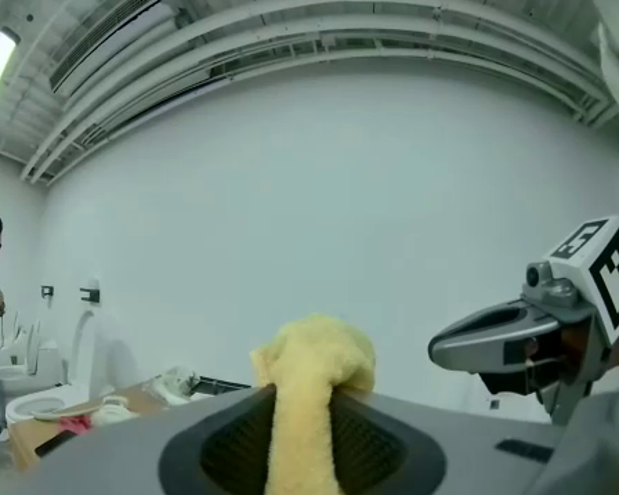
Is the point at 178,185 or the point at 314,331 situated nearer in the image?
the point at 314,331

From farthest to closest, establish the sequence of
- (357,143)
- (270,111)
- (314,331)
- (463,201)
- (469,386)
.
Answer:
1. (270,111)
2. (357,143)
3. (463,201)
4. (469,386)
5. (314,331)

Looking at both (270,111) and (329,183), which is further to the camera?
(270,111)

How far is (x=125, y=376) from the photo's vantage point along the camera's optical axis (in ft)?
2.868

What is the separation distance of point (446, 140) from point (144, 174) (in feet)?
6.108

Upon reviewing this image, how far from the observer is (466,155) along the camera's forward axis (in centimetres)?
90.7

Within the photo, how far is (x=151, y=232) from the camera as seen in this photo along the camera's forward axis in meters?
1.074

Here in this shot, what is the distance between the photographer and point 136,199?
117.1cm

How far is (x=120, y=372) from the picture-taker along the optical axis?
88.4cm

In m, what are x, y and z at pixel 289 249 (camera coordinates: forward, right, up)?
(0.907, -0.087, -0.008)

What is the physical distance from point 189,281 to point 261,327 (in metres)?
0.455

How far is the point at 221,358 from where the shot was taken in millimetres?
829

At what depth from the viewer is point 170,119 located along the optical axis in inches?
51.42

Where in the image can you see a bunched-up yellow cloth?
(319, 426)

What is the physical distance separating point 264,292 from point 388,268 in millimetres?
534

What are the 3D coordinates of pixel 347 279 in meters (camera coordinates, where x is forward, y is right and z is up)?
(0.837, 0.156, -0.130)

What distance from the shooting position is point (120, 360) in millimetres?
906

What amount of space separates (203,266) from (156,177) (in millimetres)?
778
